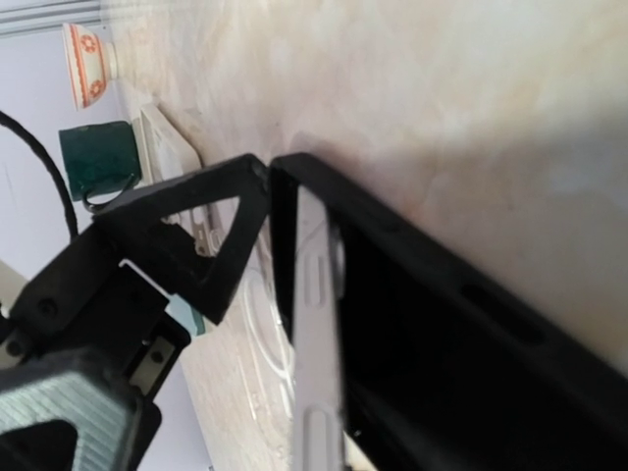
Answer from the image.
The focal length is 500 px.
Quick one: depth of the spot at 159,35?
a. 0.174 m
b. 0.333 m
b.
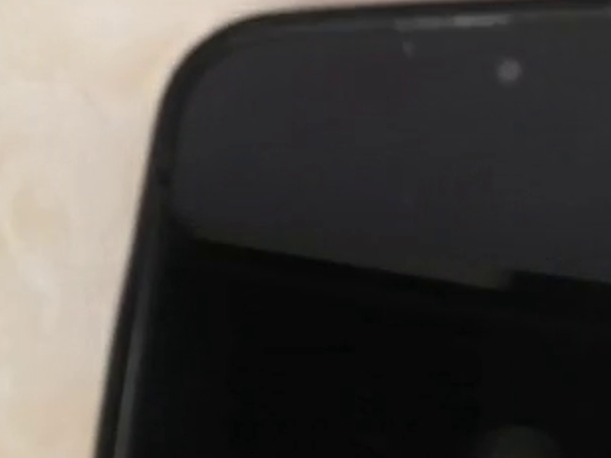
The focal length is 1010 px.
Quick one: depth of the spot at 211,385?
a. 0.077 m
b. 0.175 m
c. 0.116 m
c.
